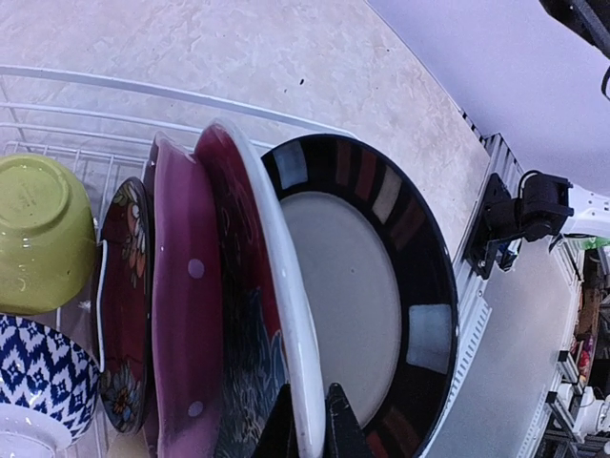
**Out of point <290, 296> and point <570, 110>, which is closer in?
(A) point <290, 296> (B) point <570, 110>**
A

**Check whether the distance from the camera to point <89, 30> exceeds 50 cm.
(A) Yes (B) No**
B

**Is point <32, 110> more in the foreground than point <145, 21>?
(A) No (B) Yes**
B

**Point <558, 229> — depth?
(A) 13.9 cm (B) 23.3 cm (C) 39.1 cm (D) 8.3 cm**
C

**distance camera point <538, 28>
(A) 27.2 cm (B) 38.9 cm (C) 13.3 cm (D) 19.0 cm**
B

